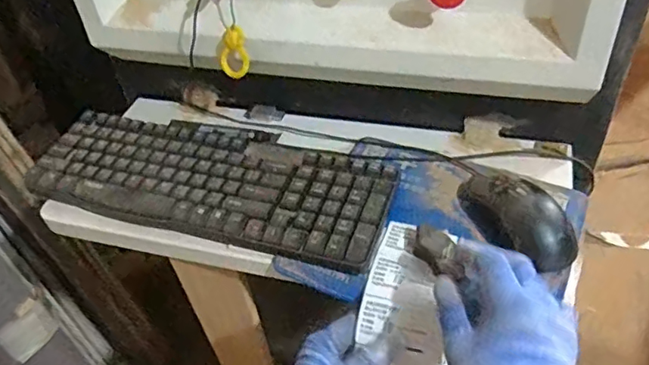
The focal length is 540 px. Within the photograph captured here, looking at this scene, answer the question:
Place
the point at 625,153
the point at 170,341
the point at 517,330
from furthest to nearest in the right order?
the point at 625,153 > the point at 170,341 > the point at 517,330

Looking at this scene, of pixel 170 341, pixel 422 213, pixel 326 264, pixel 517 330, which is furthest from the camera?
pixel 170 341

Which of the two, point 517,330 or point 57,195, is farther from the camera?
point 57,195

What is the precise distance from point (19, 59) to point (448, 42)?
1324 mm

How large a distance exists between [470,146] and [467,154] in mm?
13

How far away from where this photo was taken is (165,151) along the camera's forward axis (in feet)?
1.900

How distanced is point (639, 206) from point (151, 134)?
191.9 cm

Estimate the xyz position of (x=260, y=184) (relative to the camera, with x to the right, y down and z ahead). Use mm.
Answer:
(-62, 2, 530)

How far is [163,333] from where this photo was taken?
65.56 inches

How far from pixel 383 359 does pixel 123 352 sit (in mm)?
1432

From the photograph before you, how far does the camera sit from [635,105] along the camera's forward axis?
2.215 meters

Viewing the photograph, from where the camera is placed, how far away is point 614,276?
1.684 m

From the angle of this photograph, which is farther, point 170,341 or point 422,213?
point 170,341

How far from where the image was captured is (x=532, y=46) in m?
0.483

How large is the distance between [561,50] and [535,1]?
4.9cm

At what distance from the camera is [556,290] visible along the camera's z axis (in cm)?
45.3

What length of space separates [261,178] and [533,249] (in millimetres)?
259

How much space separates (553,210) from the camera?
1.540ft

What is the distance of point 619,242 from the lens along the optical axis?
178.5cm

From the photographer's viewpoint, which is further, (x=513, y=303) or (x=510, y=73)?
(x=510, y=73)

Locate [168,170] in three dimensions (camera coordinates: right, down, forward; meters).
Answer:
(-0.161, -0.013, 0.559)

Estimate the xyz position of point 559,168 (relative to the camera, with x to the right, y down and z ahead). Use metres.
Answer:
(0.239, -0.014, 0.551)

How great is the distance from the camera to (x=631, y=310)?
1571 millimetres
